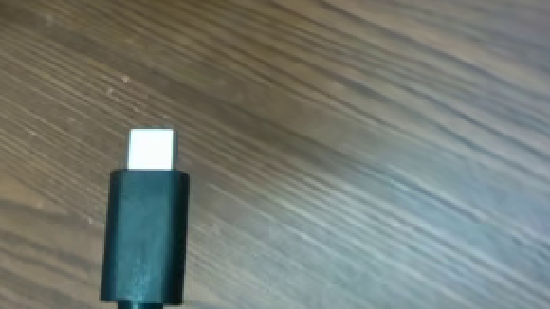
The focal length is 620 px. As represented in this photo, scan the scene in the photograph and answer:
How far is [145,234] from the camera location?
0.287ft

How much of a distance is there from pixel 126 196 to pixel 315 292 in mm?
216

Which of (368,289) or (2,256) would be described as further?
(2,256)

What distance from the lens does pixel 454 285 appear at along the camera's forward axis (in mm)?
287

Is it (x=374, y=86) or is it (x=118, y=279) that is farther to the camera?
(x=374, y=86)

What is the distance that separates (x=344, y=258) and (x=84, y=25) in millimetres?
194

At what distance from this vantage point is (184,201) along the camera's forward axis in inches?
3.60

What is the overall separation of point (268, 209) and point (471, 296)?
0.096 m

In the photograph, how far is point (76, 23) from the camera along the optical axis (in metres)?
0.348

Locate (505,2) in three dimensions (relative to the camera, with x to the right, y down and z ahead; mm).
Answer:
(103, -69, 317)

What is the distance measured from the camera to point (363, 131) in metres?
0.310

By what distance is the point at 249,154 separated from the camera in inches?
12.39

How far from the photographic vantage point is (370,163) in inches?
12.04

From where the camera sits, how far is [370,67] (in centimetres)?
31.8

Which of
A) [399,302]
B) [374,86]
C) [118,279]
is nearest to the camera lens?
[118,279]

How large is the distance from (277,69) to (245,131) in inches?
1.42

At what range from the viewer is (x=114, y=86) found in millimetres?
335

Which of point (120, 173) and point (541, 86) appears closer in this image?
point (120, 173)

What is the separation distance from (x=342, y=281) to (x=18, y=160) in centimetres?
18.9

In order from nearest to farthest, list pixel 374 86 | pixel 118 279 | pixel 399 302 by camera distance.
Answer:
pixel 118 279 < pixel 399 302 < pixel 374 86

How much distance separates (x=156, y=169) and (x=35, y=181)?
10.39 inches

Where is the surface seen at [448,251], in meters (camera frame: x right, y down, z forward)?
(0.074, 0.043, 0.291)

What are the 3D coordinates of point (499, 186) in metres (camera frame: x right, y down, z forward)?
(0.096, 0.015, 0.296)
